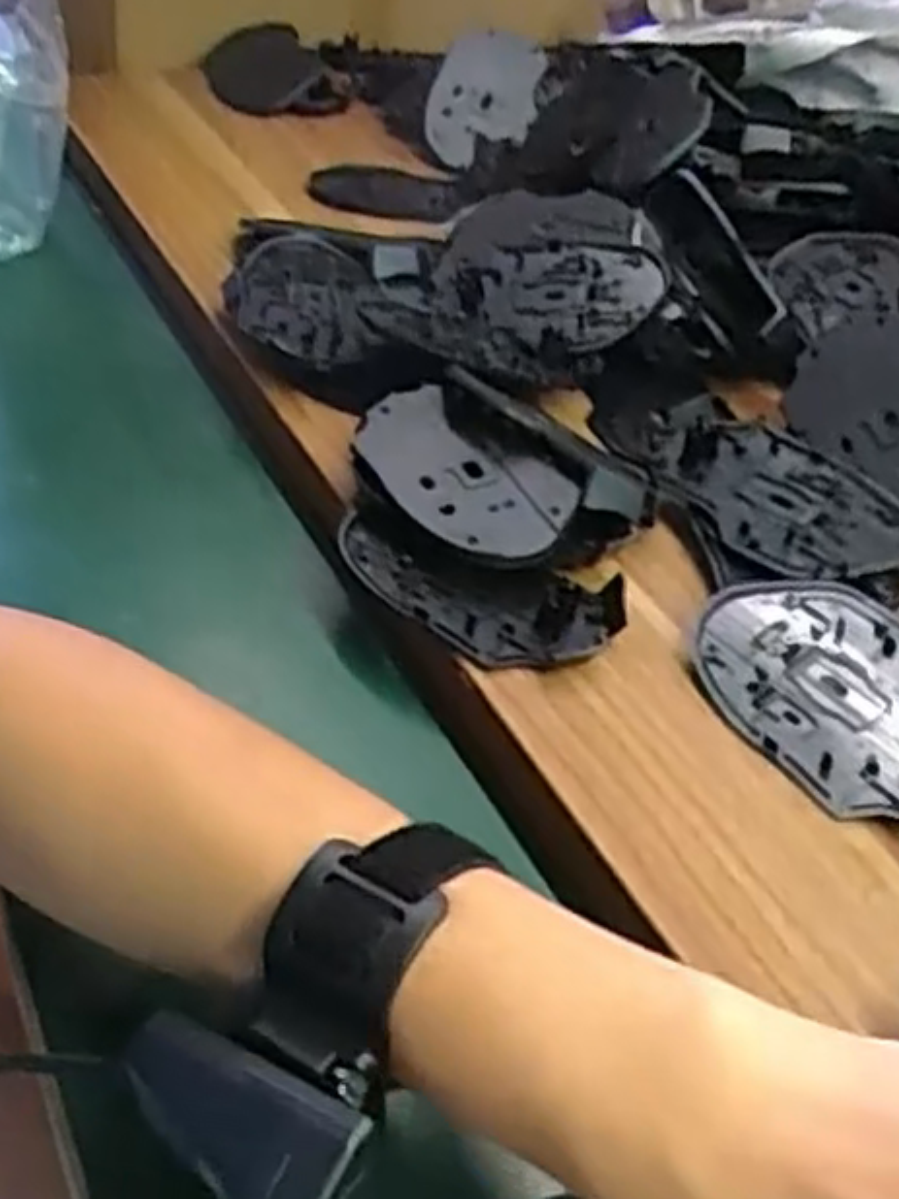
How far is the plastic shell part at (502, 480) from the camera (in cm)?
53.7
